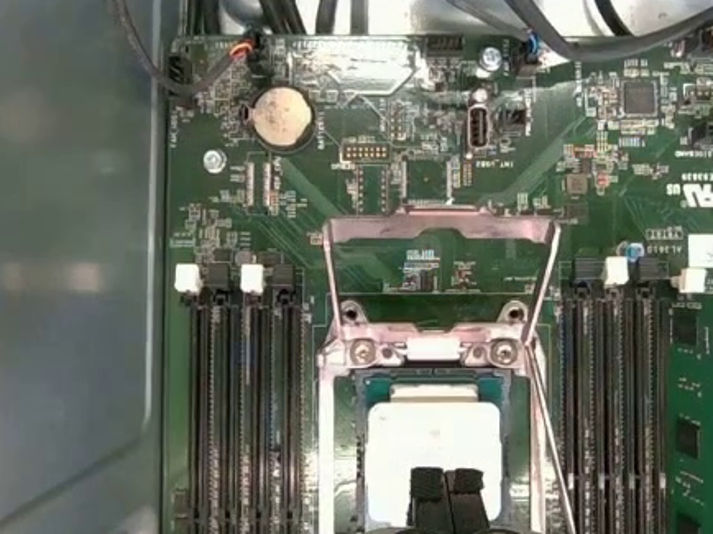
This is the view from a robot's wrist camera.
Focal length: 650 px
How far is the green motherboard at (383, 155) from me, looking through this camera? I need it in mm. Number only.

222

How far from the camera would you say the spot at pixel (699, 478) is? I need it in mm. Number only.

191

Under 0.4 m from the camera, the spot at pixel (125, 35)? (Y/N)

Y

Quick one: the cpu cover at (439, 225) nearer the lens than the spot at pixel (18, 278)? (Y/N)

N

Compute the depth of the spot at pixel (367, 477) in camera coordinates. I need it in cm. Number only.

21.3

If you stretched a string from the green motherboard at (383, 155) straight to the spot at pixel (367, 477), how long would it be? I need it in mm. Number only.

106

